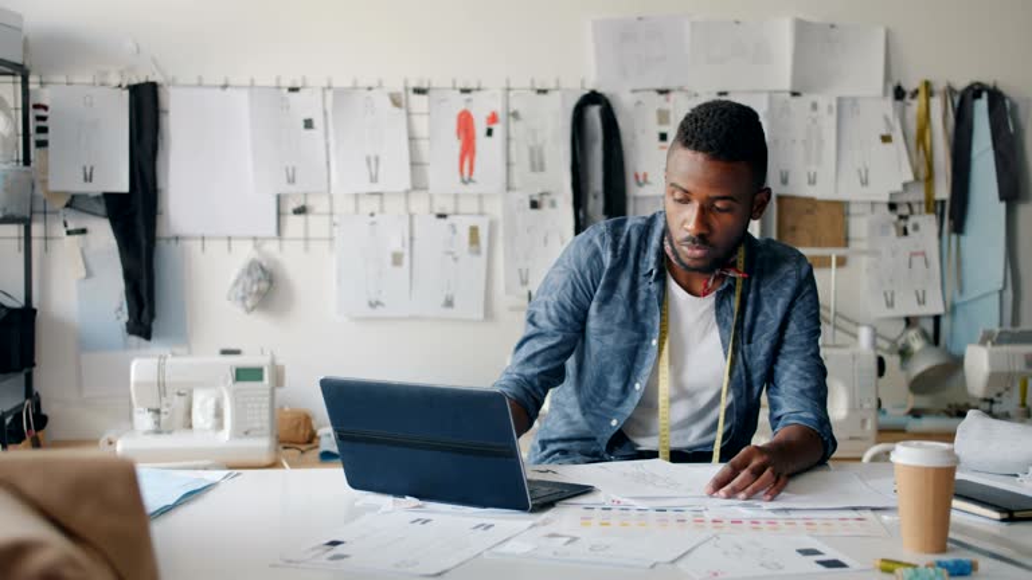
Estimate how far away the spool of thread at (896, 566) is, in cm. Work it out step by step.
Opposite edges: (875, 561), (916, 566)
Real size ~ 4.8 cm
Size in the image = sqrt((916 - 875)**2 + (566 - 561)**2) = 41 px
Focal length ~ 1020 px
Depth = focal length * real size / size in the image = 1020 * 4.8 / 41 = 119.4 cm
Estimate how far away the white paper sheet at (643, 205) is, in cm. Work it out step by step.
Opposite edges: (628, 206), (663, 205)
Real size ~ 12.7 cm
Size in the image = sqrt((663 - 628)**2 + (206 - 205)**2) = 35 px
Depth = focal length * real size / size in the image = 1020 * 12.7 / 35 = 370.1 cm
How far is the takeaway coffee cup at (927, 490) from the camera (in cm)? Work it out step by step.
Opposite edges: (923, 440), (923, 554)
Real size ~ 13.9 cm
Size in the image = 554 - 440 = 114 px
Depth = focal length * real size / size in the image = 1020 * 13.9 / 114 = 124.4 cm
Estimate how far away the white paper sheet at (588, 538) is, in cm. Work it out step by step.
Opposite edges: (492, 553), (711, 535)
Real size ~ 27.9 cm
Size in the image = sqrt((711 - 492)**2 + (553 - 535)**2) = 220 px
Depth = focal length * real size / size in the image = 1020 * 27.9 / 220 = 129.4 cm
